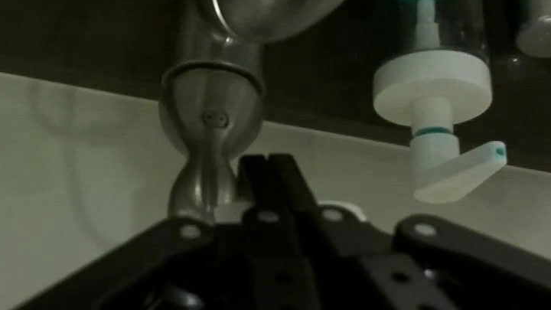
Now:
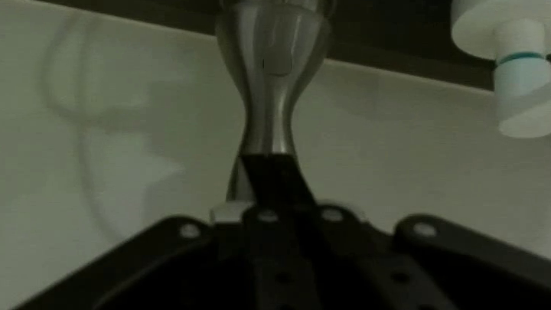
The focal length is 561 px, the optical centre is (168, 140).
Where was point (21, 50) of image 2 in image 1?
out of view
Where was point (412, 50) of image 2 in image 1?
[344, 113]
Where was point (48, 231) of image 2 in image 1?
[9, 295]
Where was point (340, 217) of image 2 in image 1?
on the gripper
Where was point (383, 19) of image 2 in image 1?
[318, 86]
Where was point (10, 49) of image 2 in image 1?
out of view
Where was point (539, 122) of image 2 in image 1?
[446, 191]
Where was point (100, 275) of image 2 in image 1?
on the gripper
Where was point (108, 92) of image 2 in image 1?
[65, 158]
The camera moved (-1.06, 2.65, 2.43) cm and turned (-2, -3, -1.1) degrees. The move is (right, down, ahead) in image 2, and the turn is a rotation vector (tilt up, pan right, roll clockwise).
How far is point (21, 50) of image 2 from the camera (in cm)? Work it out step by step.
Match in image 1: out of view, so can't triangulate
Depth by eye ≈ 33.8 cm
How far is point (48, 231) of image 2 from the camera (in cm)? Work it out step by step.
Match in image 1: (9, 295)
Lens distortion: small
Corrected for the turn = (9, 295) rotated by (2, 3, 1.1) degrees = (39, 269)
Shift in y = 269 − 231 = 38 px
Pixels from centre = 269 − 140 = 129 px
Depth = (focal length × move down − pixels from centre × move ahead) / shift = (561 × 2.65 − 129 × 2.43) / 38 = (1486.65 − 313.47) / 38 = 1173.18 / 38 = 30.9 cm
